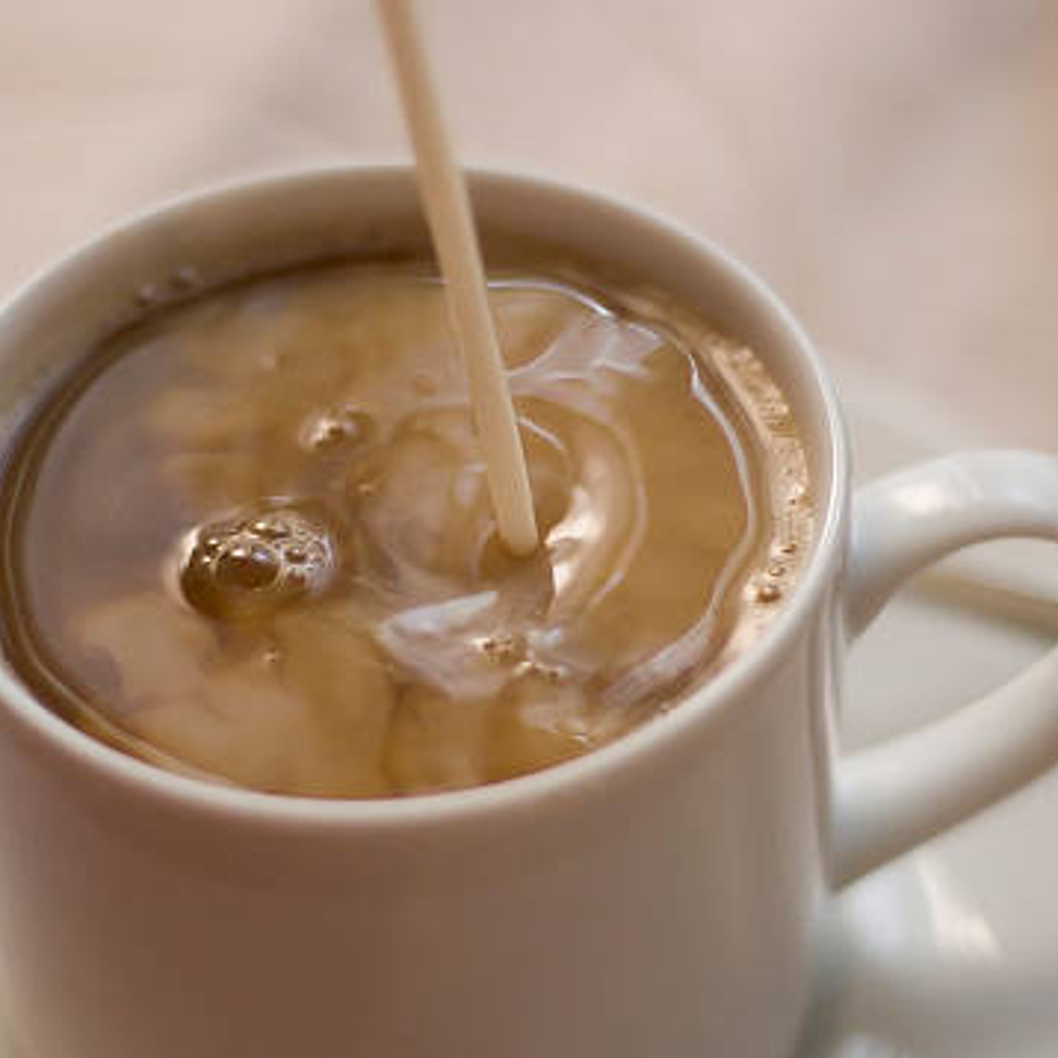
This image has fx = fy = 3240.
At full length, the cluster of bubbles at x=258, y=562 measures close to 0.5 inches.
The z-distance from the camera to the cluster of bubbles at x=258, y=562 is 10.2 inches.
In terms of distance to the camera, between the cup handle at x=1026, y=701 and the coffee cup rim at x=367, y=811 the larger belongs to the cup handle.
